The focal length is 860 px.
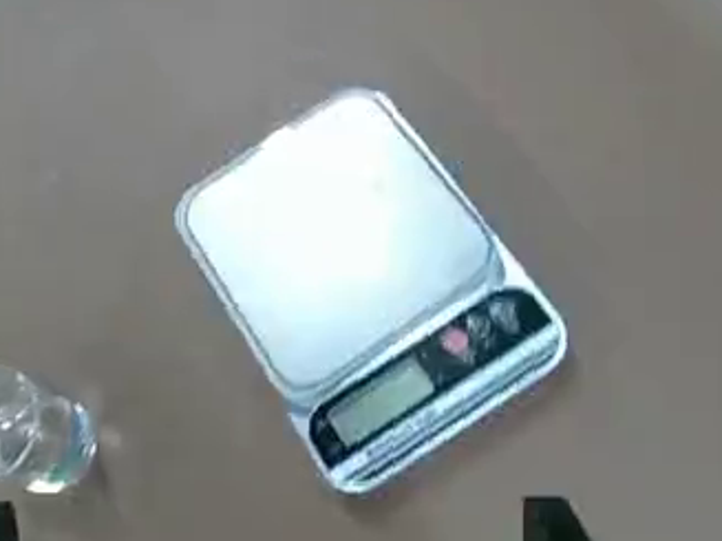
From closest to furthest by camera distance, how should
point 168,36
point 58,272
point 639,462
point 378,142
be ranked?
point 639,462, point 378,142, point 58,272, point 168,36

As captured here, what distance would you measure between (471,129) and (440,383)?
167mm

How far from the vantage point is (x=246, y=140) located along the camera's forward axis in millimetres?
548

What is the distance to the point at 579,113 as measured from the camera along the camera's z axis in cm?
51.5

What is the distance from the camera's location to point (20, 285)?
0.537 m

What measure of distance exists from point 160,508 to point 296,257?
0.156 m

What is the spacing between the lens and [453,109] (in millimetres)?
531

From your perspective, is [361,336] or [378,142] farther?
[378,142]

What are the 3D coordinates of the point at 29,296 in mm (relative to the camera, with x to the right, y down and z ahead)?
(-209, 16, 534)

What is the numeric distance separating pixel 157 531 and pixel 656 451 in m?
0.263

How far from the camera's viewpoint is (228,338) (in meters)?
0.501

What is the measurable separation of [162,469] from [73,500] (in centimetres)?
5.4

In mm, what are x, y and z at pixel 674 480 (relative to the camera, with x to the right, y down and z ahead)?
(153, 102, 434)

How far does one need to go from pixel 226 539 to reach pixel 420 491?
10.6 centimetres

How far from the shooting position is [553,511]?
0.135 m

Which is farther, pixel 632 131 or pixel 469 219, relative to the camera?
pixel 632 131

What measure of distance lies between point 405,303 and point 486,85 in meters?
0.167

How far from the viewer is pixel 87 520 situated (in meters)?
0.476

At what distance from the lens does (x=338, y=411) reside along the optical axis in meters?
0.446

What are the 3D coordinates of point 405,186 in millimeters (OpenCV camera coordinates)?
(24, -47, 476)

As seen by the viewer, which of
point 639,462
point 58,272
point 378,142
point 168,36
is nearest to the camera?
point 639,462

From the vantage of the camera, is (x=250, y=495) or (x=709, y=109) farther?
(x=709, y=109)

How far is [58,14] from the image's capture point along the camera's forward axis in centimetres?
61.7
